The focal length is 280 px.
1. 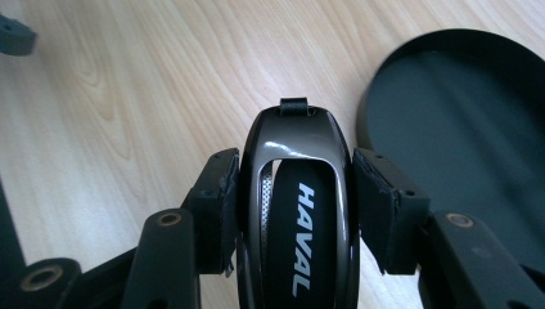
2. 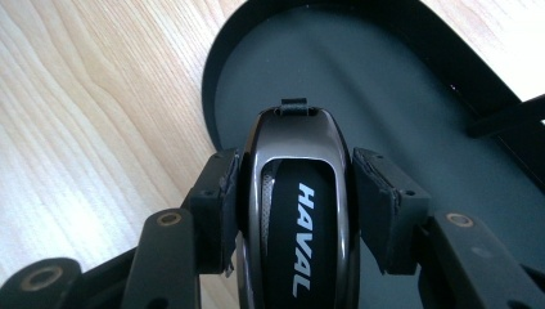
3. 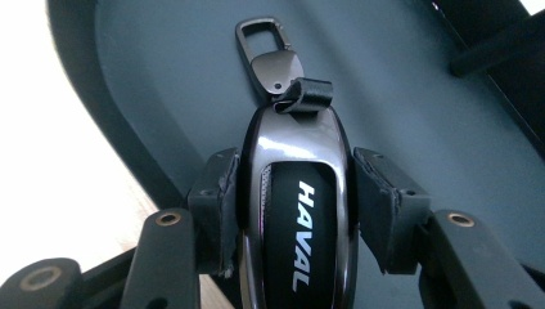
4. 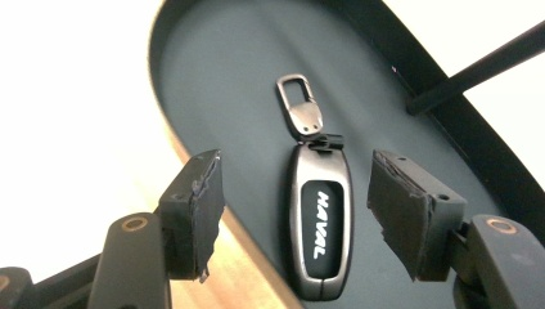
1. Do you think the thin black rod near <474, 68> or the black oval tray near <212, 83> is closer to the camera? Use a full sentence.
Looking at the thin black rod near <474, 68> and the black oval tray near <212, 83>, the camera sits closer to the thin black rod.
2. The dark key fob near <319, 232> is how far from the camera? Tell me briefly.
The dark key fob near <319, 232> sits 15.8cm from the camera.
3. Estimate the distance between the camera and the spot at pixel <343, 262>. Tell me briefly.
The depth of the spot at pixel <343, 262> is 15.6cm.
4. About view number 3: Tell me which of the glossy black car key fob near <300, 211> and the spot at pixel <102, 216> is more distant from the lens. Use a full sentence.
When the glossy black car key fob near <300, 211> and the spot at pixel <102, 216> are compared by camera distance, the farther is the spot at pixel <102, 216>.
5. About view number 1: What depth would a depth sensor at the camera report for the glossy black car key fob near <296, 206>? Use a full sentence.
The camera is separated from the glossy black car key fob near <296, 206> by 8.4cm.
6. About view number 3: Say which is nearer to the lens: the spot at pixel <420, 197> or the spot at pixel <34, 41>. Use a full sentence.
Depth-wise, of the spot at pixel <420, 197> and the spot at pixel <34, 41>, the nearer is the spot at pixel <420, 197>.
